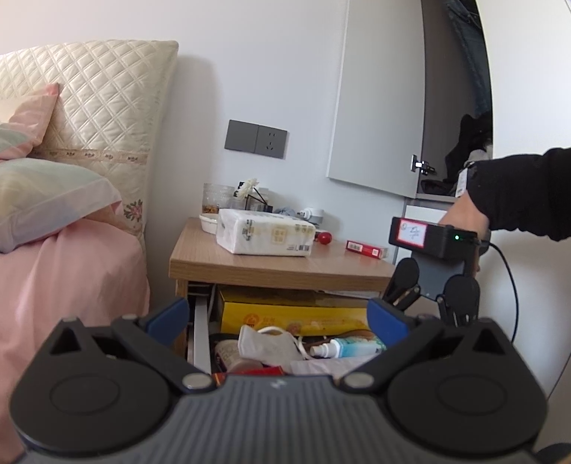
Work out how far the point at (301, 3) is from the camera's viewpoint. 695 mm
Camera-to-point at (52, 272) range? 226 mm
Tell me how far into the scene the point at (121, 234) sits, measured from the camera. 495 mm
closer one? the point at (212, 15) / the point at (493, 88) the point at (493, 88)
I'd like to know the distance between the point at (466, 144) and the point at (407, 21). 551 mm
